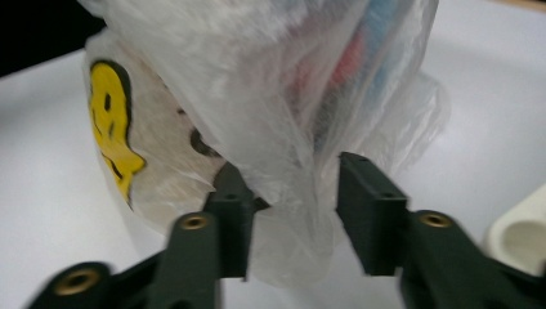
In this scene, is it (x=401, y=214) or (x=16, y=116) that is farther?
(x=16, y=116)

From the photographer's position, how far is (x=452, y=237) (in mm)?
60

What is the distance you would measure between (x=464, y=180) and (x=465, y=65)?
0.400 feet

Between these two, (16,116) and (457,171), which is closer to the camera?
(457,171)

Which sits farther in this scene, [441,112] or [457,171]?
[441,112]

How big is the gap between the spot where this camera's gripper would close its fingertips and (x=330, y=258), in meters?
0.05

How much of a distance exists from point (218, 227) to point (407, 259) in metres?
0.05

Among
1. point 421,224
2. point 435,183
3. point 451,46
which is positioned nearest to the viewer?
point 421,224

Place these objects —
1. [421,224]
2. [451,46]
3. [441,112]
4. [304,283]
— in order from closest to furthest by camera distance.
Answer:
[421,224] → [304,283] → [441,112] → [451,46]

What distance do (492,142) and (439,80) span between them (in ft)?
0.23

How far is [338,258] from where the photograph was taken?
13.8 cm

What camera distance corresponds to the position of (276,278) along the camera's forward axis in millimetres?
134

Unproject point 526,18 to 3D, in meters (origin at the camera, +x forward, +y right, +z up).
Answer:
(0.260, 0.236, 0.127)

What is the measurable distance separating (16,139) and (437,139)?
352 mm

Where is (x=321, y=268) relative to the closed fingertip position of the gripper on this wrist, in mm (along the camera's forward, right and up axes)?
(23, 15, -48)

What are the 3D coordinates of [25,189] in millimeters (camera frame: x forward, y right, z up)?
(211, -188, -27)

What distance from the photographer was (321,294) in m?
0.14

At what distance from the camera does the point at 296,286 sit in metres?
0.14

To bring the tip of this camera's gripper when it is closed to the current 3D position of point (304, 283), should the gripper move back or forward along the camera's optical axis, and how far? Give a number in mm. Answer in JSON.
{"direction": "forward", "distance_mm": 24}

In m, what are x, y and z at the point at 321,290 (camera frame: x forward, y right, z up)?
(0.136, 0.024, -0.066)

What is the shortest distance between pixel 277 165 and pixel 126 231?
13.2cm

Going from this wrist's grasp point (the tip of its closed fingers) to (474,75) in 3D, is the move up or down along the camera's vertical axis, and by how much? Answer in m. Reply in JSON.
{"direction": "up", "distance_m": 0.070}

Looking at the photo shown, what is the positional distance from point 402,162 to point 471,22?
19.9cm

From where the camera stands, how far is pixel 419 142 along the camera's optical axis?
18.3 centimetres

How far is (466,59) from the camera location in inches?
9.23

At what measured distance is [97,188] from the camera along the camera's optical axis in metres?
0.20

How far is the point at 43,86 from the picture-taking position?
0.31 meters
